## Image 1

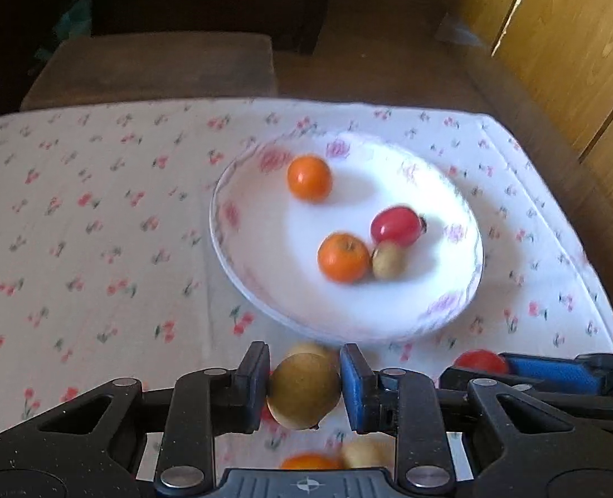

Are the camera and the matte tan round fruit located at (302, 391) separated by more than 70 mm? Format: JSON {"result": true}
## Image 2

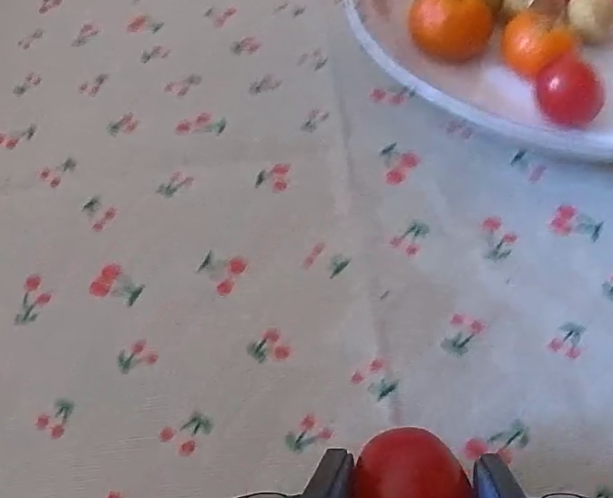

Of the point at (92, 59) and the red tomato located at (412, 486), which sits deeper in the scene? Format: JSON {"result": "point at (92, 59)"}
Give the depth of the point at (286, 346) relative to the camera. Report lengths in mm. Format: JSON {"result_mm": 207}
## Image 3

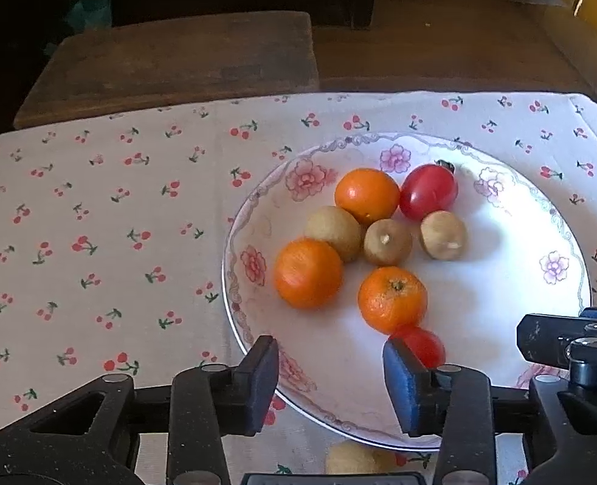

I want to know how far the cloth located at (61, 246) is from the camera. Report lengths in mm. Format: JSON {"result_mm": 262}
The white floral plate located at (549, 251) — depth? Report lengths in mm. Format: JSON {"result_mm": 224}
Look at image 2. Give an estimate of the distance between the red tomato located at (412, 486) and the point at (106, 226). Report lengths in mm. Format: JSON {"result_mm": 150}
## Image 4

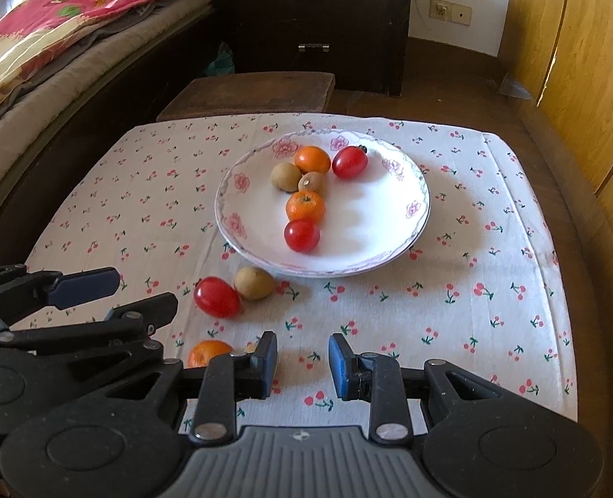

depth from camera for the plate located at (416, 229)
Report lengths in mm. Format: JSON {"result_mm": 226}
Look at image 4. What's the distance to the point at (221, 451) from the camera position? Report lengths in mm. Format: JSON {"result_mm": 48}
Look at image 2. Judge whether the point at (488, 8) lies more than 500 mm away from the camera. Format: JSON {"result": false}
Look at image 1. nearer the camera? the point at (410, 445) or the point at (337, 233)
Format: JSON {"result": "point at (410, 445)"}
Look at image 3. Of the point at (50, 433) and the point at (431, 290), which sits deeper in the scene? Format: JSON {"result": "point at (431, 290)"}
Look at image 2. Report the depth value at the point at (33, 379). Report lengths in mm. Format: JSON {"result_mm": 201}
